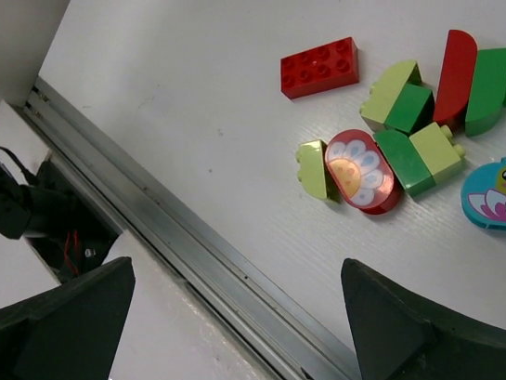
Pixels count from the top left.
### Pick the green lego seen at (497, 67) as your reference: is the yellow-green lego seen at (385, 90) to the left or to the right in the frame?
left

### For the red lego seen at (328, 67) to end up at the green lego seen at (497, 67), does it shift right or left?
right

